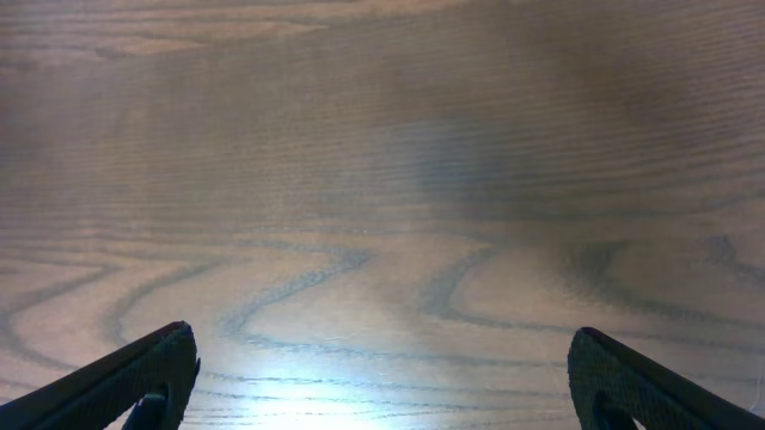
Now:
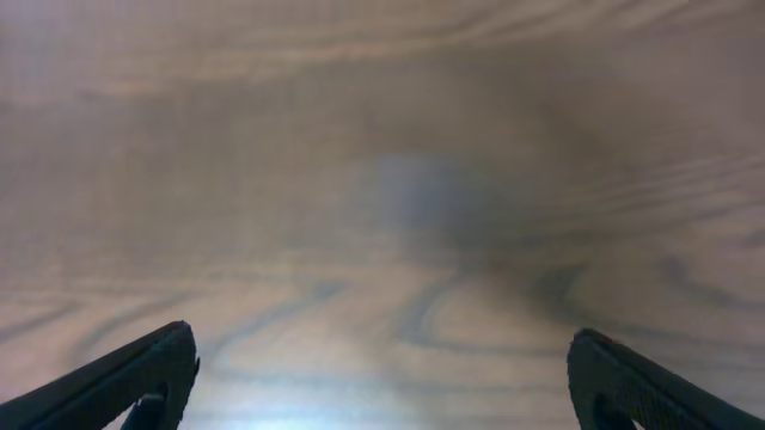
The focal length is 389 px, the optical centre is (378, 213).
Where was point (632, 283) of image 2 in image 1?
[678, 261]
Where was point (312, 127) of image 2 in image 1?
[341, 89]
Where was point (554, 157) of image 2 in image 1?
[600, 124]
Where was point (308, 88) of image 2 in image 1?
[337, 47]
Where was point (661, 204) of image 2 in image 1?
[717, 177]
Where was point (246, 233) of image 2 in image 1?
[275, 200]
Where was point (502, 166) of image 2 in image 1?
[543, 133]
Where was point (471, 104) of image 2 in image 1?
[512, 64]
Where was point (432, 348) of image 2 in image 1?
[463, 320]
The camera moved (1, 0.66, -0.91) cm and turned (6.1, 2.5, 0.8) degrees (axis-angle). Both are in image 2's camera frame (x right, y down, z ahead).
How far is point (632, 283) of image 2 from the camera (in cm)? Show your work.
In image 1: (678, 261)
Lens distortion: small
Without the rotation = (678, 261) rotated by (-6.1, -2.5, -0.8) degrees = (658, 297)
Shift in x = 658 - 632 = 26 px
Pixels from centre = 658 - 378 = 280 px
Depth = (focal length * move right - pixels from centre * move ahead) / shift = (389 * 1 - 280 * (-0.91)) / 26 = (389 - (-254.8)) / 26 = 643.8 / 26 = 24.8 cm
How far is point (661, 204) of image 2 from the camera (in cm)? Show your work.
In image 1: (717, 177)
Lens distortion: small
Without the rotation = (717, 177) rotated by (-6.1, -2.5, -0.8) degrees = (687, 215)
Shift in x = 687 - 661 = 26 px
Pixels from centre = 687 - 378 = 309 px
Depth = (focal length * move right - pixels from centre * move ahead) / shift = (389 * 1 - 309 * (-0.91)) / 26 = (389 - (-281.19)) / 26 = 670.19 / 26 = 25.8 cm
